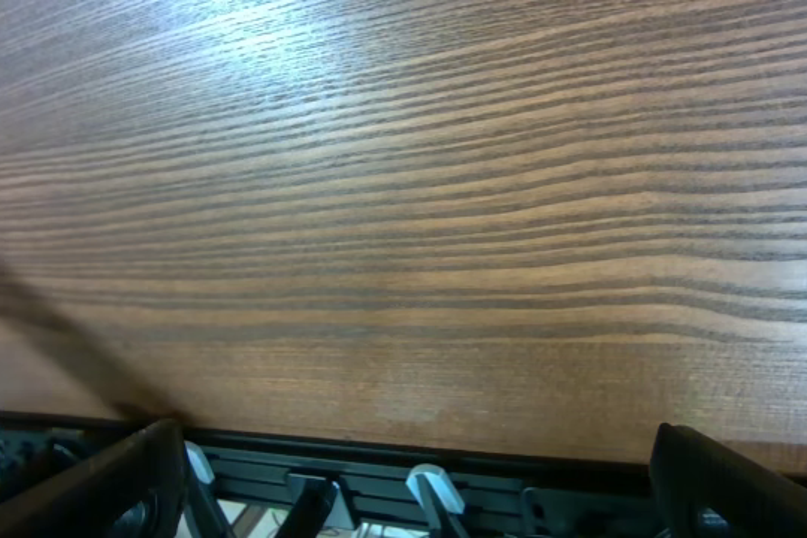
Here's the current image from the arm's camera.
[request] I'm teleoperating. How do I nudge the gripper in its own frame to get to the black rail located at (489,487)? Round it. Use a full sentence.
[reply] Using the gripper's own axes, the move from the fingertips to the black rail located at (489,487) is 4 centimetres right, 17 centimetres down and 14 centimetres forward.
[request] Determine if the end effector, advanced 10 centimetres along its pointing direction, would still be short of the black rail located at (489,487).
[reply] Yes
